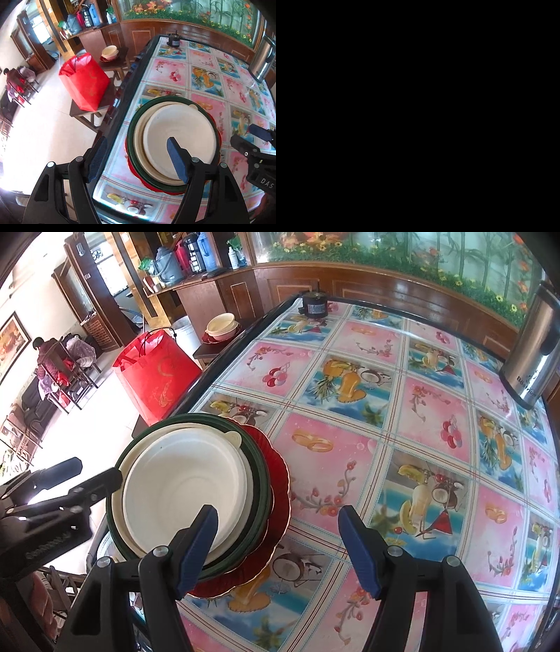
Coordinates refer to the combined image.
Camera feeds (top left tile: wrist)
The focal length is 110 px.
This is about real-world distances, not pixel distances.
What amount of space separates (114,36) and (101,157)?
139.3 cm

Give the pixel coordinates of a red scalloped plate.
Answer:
(133, 170)

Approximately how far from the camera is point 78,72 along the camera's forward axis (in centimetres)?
37.8

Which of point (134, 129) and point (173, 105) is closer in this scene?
point (134, 129)

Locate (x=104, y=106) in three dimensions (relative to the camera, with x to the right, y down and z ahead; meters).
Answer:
(-0.195, -0.038, 0.612)

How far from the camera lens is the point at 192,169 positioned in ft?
0.21

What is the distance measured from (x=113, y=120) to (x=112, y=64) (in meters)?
0.73

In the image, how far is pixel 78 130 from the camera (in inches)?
42.42

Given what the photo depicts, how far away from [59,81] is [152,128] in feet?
7.51

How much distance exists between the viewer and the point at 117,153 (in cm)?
22.5

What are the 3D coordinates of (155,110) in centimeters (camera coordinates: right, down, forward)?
(3.2, -0.3, 17.8)

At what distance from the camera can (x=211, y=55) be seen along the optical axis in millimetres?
362

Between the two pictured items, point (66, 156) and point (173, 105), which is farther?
point (66, 156)

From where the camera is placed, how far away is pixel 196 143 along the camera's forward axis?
0.17 m

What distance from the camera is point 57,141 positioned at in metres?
1.04

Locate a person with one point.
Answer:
(12,80)

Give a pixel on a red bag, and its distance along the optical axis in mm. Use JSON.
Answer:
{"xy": [84, 86], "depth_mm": 455}

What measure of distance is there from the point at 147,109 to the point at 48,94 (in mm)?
2327

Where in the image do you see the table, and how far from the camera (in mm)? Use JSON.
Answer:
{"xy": [207, 82], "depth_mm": 289}

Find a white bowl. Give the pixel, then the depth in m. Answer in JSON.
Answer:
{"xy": [179, 131], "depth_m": 0.190}

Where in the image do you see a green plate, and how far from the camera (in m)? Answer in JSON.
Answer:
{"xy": [132, 127], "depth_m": 0.160}

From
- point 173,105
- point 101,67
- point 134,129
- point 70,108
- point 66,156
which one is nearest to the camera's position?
point 134,129

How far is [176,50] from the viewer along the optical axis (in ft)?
1.30
